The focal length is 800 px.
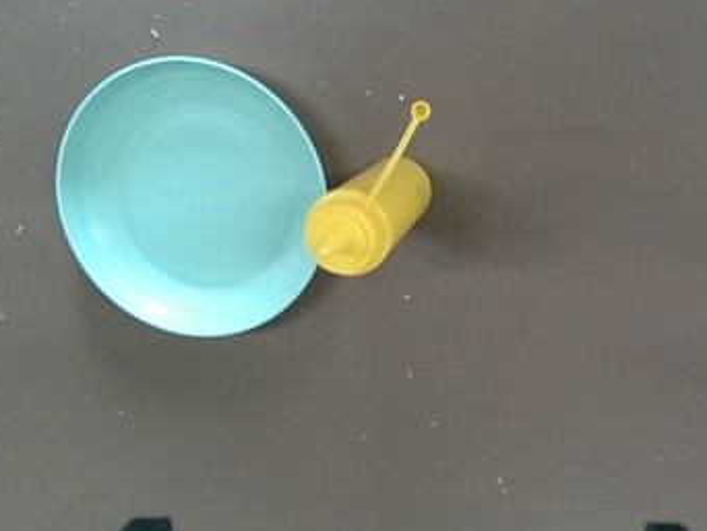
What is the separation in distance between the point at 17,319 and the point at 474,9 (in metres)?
0.427

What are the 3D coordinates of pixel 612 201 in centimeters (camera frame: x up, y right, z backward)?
(4.4, 17.7, -52.8)

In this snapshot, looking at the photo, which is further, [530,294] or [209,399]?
[209,399]

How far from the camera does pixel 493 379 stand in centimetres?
58.4

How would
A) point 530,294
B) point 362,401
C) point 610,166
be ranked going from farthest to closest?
point 362,401 > point 530,294 > point 610,166

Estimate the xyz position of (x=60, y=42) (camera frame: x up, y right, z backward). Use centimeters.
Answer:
(15.9, -20.5, -59.8)

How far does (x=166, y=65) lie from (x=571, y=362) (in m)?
0.349

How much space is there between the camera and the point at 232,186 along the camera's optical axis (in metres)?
0.589

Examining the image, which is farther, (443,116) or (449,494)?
(449,494)

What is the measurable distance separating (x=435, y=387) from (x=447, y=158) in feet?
0.565

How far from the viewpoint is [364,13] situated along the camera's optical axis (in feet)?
1.767

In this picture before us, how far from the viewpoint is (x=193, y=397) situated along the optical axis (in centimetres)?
64.9

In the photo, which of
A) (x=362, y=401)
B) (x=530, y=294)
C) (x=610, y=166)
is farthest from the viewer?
(x=362, y=401)

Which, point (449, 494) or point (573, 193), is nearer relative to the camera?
point (573, 193)

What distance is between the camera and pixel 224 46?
1.867ft

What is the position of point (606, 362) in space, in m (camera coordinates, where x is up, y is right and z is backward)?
(-0.070, 0.183, -0.560)

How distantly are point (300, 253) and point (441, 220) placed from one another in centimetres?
10.2

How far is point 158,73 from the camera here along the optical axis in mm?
566

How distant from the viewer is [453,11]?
52.4 cm

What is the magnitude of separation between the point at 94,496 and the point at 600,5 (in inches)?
21.75

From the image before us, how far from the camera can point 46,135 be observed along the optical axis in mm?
620

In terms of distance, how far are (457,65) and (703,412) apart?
0.304 metres

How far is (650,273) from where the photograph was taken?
1.755ft
